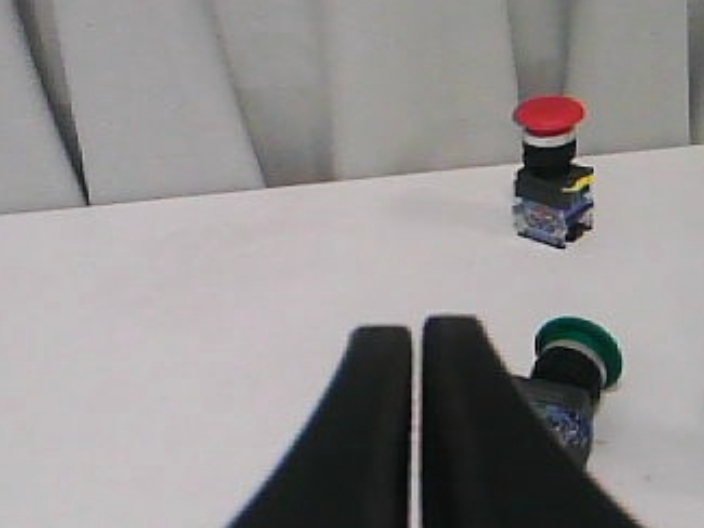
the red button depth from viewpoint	55.3 cm.
